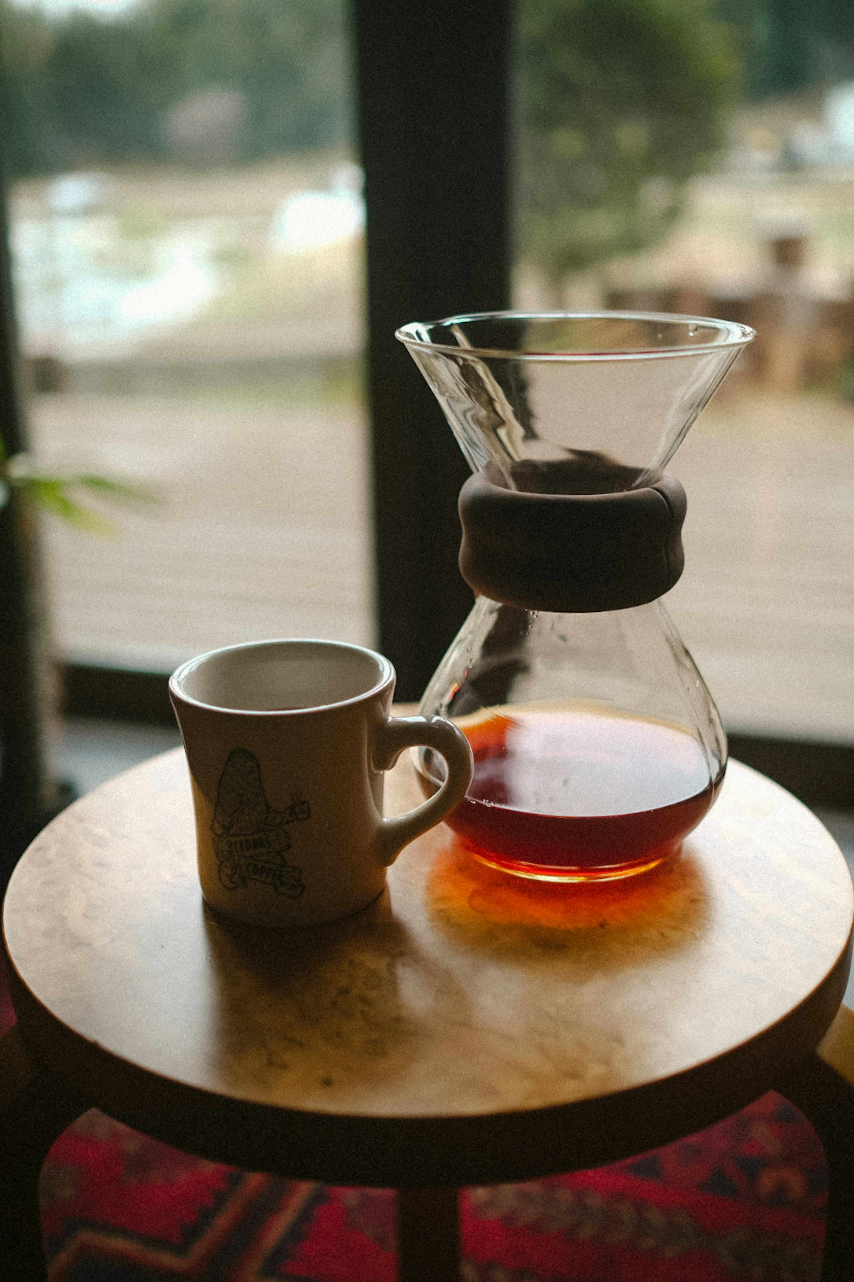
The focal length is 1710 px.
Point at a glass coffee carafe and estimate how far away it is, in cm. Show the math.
Location: (574, 586)
Opposite edges: (570, 317), (578, 878)
Apparent span = sqrt((578 - 570)^2 + (878 - 317)^2) = 561 px
Physical span: about 21.5 cm
Depth = focal length * physical span / apparent span = 1710 * 21.5 / 561 = 65.5 cm
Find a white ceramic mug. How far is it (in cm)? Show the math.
Location: (300, 777)
Opposite edges: (287, 641), (315, 923)
Apparent span = sqrt((315 - 287)^2 + (923 - 641)^2) = 283 px
Physical span: about 10.1 cm
Depth = focal length * physical span / apparent span = 1710 * 10.1 / 283 = 61.0 cm
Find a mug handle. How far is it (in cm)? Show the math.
Location: (447, 791)
Opposite edges: (393, 862), (434, 717)
Apparent span = sqrt((434 - 393)^2 + (862 - 717)^2) = 151 px
Physical span: about 5.5 cm
Depth = focal length * physical span / apparent span = 1710 * 5.5 / 151 = 62.3 cm
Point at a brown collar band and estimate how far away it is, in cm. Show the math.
Location: (571, 544)
Opposite edges: (461, 544), (681, 546)
Apparent span = sqrt((681 - 461)^2 + (546 - 544)^2) = 220 px
Physical span: about 7.9 cm
Depth = focal length * physical span / apparent span = 1710 * 7.9 / 220 = 61.4 cm
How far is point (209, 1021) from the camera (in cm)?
57.4
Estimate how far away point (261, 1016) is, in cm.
57.6
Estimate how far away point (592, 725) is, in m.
0.688
